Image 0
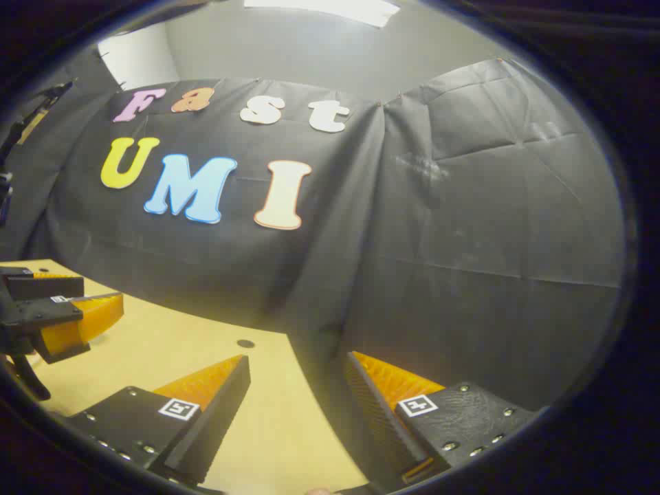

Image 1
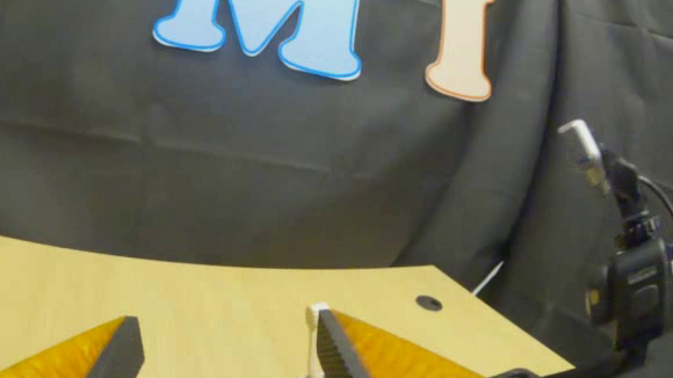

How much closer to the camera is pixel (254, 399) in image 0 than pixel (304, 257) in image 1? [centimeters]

55.3 cm

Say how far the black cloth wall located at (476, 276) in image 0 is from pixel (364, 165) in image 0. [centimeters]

66.0 cm

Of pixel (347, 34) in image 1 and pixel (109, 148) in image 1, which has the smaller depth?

Pixel (109, 148) in image 1

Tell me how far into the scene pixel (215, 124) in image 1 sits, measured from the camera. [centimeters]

66.6 cm

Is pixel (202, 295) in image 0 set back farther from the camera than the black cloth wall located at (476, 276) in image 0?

Yes

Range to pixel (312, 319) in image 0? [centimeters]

76.9 cm

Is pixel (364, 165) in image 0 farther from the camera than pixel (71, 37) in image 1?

Yes

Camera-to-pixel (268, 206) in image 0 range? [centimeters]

77.2 cm

